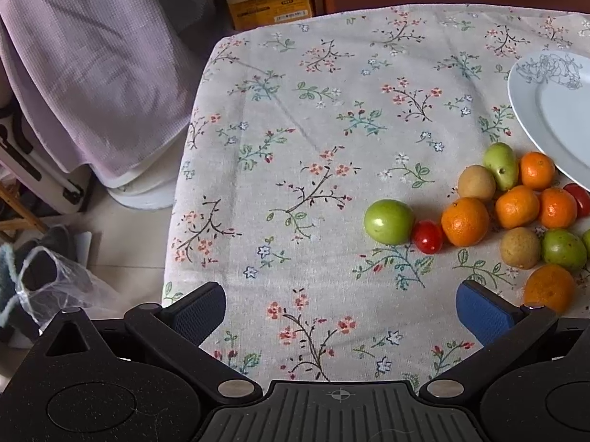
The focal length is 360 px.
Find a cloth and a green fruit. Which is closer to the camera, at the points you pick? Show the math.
Cloth: pixel (323, 117), depth ~ 29.8 cm
Green fruit: pixel (389, 221), depth ~ 21.4 cm
Depths: 21.4 < 29.8
Closer to the camera: green fruit
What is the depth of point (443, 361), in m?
0.186
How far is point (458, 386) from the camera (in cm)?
6.1
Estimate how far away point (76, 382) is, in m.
0.050
